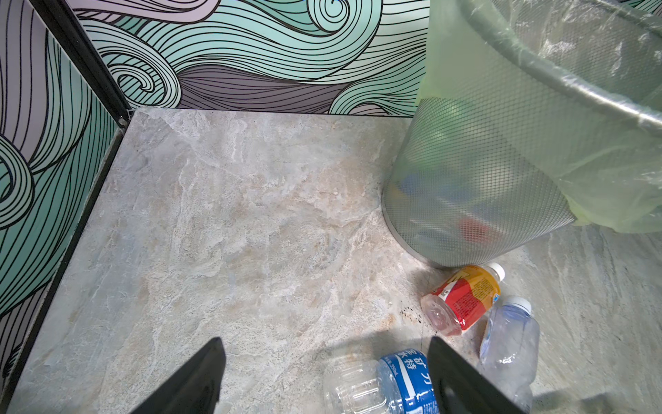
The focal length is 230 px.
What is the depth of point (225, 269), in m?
0.333
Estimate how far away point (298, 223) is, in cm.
38.5
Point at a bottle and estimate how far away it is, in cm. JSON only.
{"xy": [456, 304], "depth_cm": 30.1}
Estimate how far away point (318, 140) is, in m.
0.484
